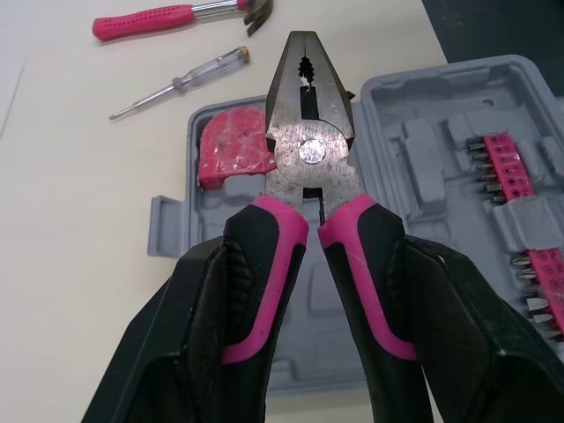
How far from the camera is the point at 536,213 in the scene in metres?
0.197

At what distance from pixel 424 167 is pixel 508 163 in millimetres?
50

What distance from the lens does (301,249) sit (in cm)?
9.1

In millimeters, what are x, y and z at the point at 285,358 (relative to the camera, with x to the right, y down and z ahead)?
(1, 81, 194)

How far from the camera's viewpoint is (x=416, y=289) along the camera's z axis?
0.248ft

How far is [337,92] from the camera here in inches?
4.10

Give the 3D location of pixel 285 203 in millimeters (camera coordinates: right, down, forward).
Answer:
(1, -3, 96)

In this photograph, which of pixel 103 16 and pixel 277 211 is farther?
pixel 103 16

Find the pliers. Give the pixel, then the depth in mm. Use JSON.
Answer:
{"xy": [308, 150], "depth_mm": 100}

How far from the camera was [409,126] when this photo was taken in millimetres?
234

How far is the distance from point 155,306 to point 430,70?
9.96 inches

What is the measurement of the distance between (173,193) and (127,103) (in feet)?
0.378

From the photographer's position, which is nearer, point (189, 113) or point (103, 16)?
point (189, 113)

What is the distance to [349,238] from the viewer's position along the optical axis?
0.269ft

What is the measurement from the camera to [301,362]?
7.53 inches

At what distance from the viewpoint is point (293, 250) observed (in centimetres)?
8.8

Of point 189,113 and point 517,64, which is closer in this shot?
point 517,64

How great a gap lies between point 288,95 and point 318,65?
13 millimetres
